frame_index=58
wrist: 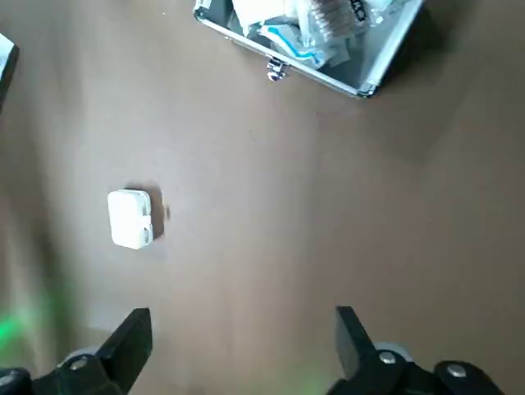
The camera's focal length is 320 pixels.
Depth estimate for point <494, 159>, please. Roughly 46.5cm from the viewpoint.
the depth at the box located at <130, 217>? I'd estimate 59.4cm.
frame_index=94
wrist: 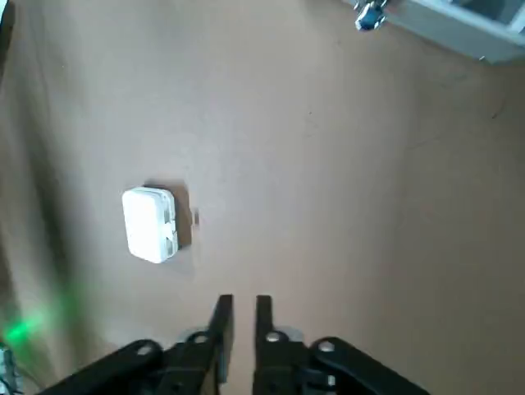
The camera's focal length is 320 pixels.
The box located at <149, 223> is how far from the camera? That's 46.4cm.
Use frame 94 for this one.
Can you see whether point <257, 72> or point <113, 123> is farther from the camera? Point <113, 123> lies farther out.
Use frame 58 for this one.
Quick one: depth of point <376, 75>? Roughly 37.3cm from the viewpoint.
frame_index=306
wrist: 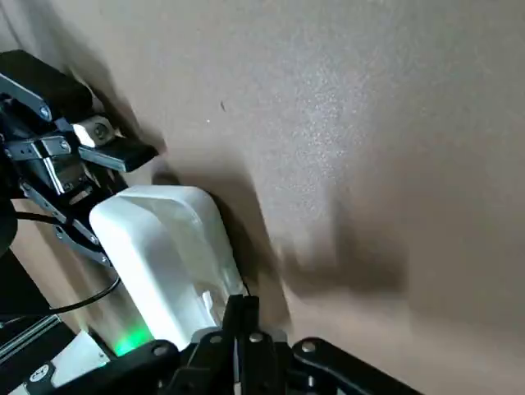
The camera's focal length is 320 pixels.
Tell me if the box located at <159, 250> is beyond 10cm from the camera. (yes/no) Yes.
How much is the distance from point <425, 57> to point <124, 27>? That's roughly 13.1cm.
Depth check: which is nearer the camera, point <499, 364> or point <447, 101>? Point <447, 101> is closer.
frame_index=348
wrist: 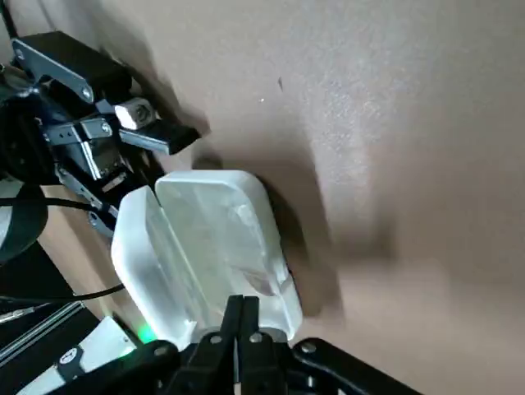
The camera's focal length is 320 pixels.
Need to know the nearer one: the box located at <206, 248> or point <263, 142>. That's point <263, 142>.
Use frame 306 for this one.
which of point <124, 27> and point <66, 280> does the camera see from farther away Point <66, 280>, it's more distant.
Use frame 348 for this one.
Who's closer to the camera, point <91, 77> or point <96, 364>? Looks like point <91, 77>.
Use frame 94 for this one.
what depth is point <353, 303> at Close to 44.3cm.
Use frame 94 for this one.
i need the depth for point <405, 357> 44.0cm or so.
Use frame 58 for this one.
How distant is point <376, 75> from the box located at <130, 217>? About 47.8cm apart.
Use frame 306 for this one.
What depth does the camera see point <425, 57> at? Looks like 7.8cm.
